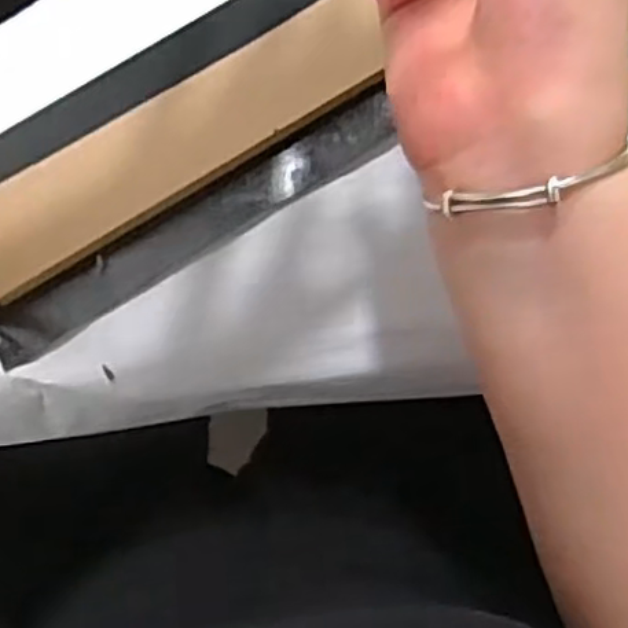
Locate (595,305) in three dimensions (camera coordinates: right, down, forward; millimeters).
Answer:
(88, -2, 278)

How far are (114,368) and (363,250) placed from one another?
5.28 inches

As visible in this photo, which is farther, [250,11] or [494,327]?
[250,11]

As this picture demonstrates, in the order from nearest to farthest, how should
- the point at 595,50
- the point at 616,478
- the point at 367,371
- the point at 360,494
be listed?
the point at 595,50 → the point at 616,478 → the point at 367,371 → the point at 360,494

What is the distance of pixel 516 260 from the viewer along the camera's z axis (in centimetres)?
28.2

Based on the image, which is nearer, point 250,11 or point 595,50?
point 595,50

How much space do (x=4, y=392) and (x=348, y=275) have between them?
0.176 m

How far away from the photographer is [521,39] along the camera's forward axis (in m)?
0.258

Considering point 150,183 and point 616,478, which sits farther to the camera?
point 150,183

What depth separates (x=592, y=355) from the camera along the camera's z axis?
0.921 ft

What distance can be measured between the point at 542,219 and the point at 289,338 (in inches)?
7.57

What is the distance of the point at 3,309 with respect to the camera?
0.441m

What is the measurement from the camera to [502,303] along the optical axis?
29.1cm

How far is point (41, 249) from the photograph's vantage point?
0.443 m

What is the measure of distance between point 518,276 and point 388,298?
0.495 feet

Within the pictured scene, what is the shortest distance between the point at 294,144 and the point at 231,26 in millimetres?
68

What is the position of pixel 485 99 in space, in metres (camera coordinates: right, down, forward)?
(0.051, -0.063, 0.267)

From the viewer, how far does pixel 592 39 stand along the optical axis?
0.257 meters

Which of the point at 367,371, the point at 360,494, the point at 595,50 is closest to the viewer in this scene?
the point at 595,50

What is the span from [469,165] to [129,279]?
0.221 metres

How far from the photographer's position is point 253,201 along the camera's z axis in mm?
450

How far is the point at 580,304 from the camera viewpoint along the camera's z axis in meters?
0.278

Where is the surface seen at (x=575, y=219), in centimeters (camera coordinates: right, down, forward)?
(7.9, -2.9, 27.2)
